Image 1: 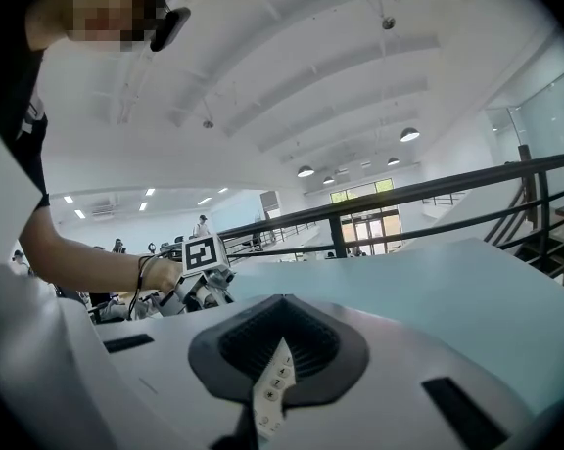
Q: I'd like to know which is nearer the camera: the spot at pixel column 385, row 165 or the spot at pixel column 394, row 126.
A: The spot at pixel column 394, row 126
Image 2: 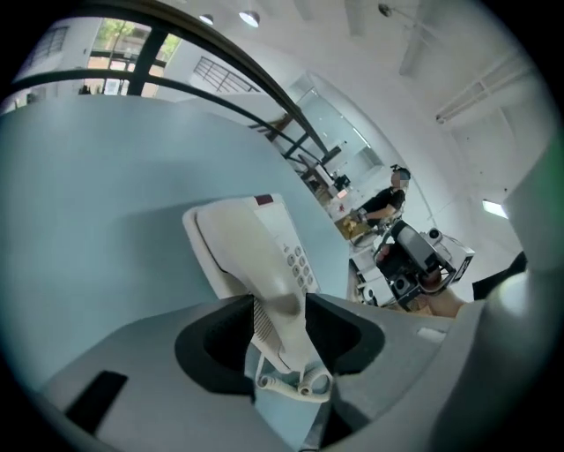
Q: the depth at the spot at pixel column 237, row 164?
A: Roughly 35 centimeters
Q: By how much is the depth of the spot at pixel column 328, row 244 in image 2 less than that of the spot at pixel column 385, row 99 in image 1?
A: 236 centimeters
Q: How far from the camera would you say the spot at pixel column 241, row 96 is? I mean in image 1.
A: Roughly 262 centimeters
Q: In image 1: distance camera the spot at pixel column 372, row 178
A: Roughly 630 centimeters
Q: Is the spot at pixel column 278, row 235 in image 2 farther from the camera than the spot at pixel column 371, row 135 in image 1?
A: No
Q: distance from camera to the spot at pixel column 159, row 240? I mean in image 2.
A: Roughly 14 centimeters
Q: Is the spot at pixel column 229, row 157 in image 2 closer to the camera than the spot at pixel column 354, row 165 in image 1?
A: Yes
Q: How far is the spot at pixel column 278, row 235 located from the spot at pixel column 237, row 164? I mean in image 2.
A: Roughly 27 centimeters
